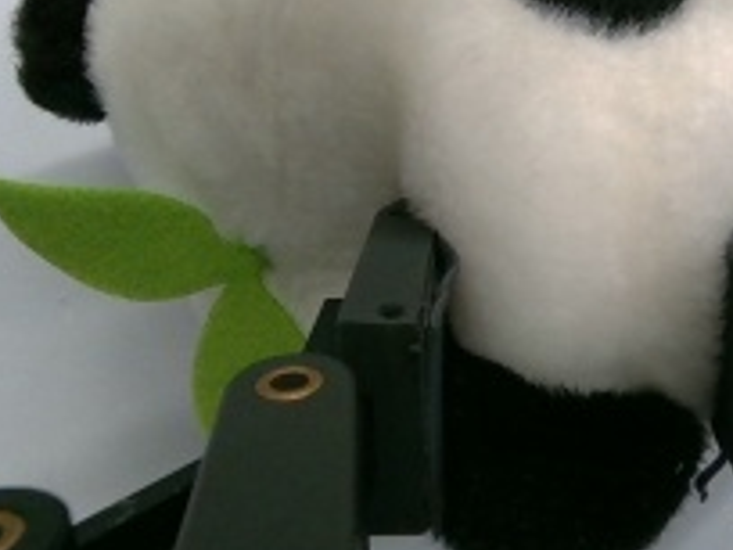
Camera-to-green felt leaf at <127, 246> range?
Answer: 0.127 meters
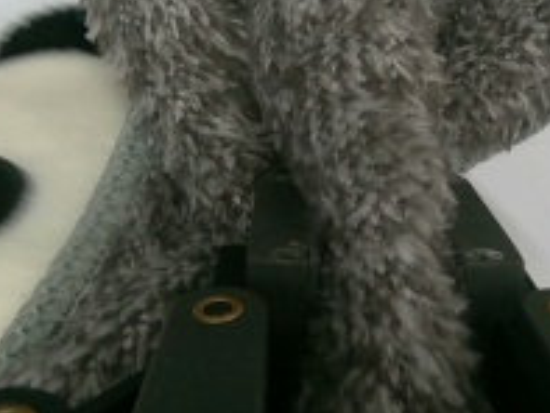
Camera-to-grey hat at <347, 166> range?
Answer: 0.084 meters
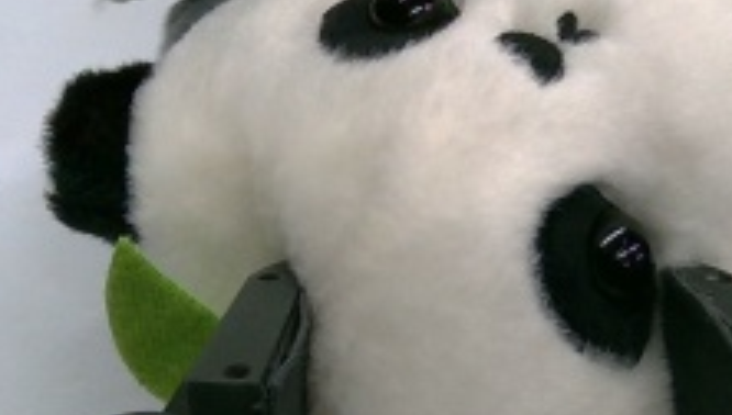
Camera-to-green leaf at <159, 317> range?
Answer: 0.104 meters
